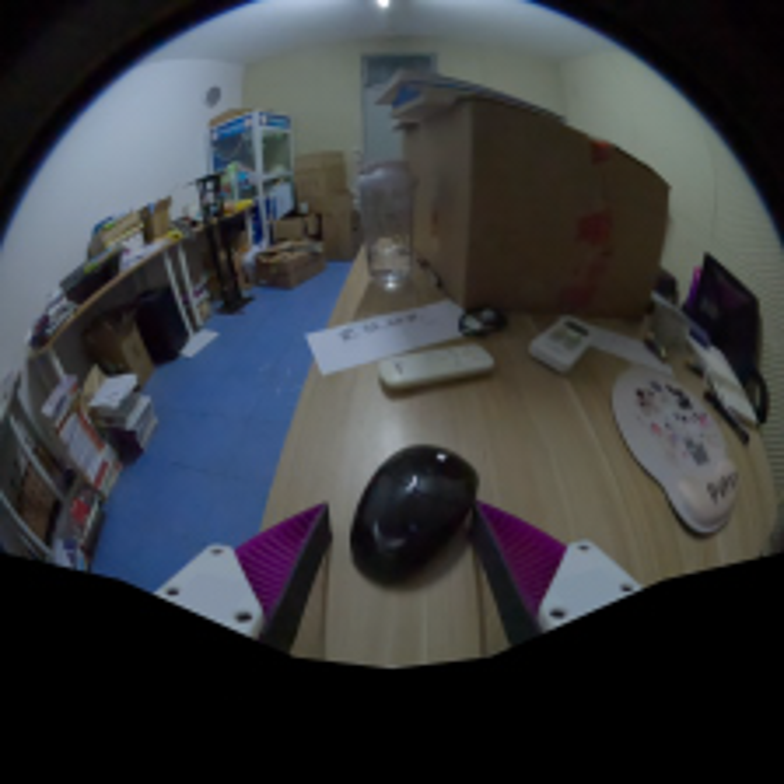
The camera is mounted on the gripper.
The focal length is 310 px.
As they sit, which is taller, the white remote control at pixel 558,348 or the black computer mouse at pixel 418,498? black computer mouse
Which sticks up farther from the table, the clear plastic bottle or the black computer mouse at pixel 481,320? clear plastic bottle
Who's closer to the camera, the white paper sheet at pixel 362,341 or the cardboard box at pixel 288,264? white paper sheet
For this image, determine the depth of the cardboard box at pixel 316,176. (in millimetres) 2415
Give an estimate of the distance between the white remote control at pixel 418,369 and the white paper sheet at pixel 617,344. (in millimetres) 331
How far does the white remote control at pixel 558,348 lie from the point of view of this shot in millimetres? 326
